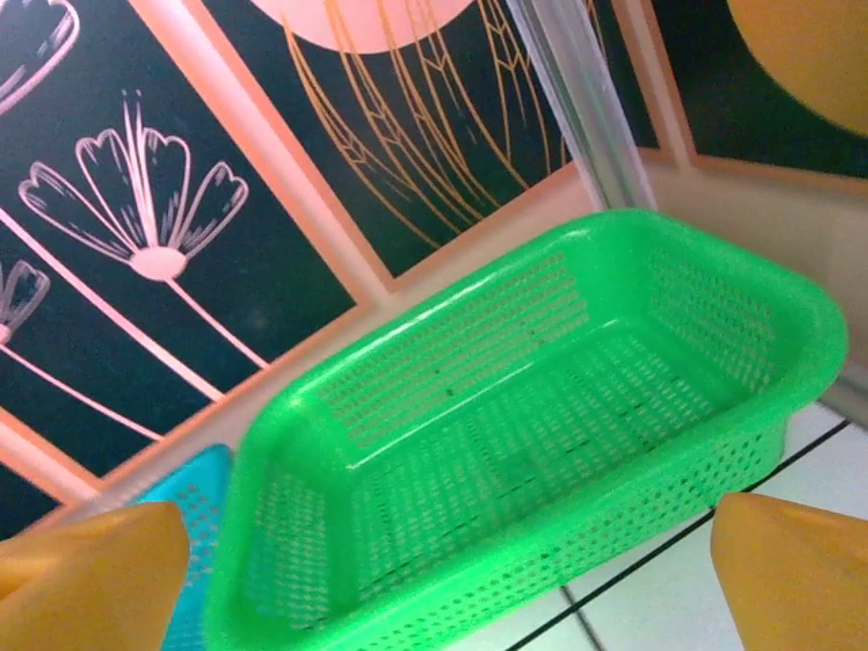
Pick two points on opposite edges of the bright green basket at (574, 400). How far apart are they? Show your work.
Actual size ~ 37.0 cm
Opposite edges: (212, 586), (802, 279)
Size in pixels = sqrt((802 - 212)**2 + (586 - 279)**2) = 665 px
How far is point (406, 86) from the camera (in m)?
0.450
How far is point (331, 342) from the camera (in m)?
0.526
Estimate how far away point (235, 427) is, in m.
0.533
